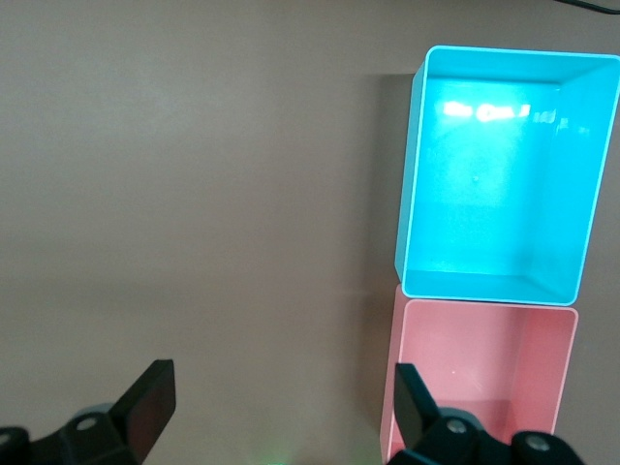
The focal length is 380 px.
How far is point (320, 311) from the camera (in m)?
0.620
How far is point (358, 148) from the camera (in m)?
0.568
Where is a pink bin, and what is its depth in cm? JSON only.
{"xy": [491, 360], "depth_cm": 63.3}
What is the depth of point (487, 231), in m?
0.592
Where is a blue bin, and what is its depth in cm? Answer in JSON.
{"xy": [509, 135], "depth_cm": 56.3}
